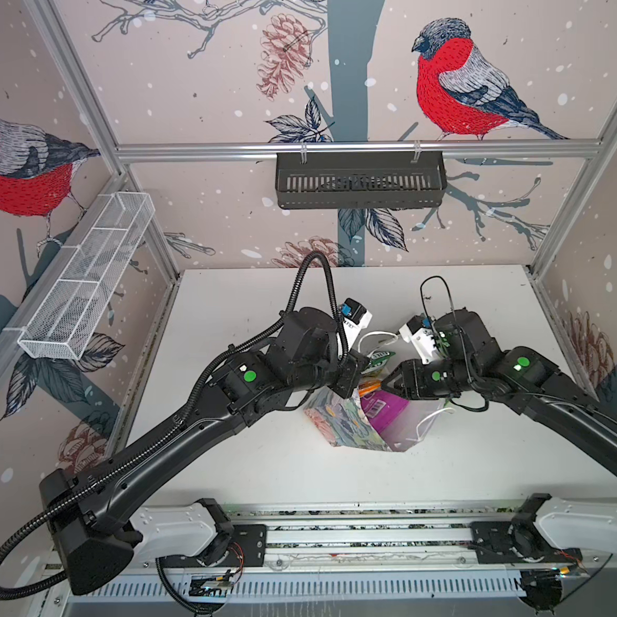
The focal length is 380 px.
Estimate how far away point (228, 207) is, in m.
1.105
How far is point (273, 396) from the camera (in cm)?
47.8
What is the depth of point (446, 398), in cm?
67.8
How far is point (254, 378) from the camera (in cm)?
47.8
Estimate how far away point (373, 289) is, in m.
1.244
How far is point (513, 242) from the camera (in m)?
1.202
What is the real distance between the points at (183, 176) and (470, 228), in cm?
83.9
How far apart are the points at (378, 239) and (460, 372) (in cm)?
67.7
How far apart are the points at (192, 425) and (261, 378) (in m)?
0.095
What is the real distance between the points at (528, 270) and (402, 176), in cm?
59.3
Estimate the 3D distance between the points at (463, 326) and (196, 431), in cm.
38.0
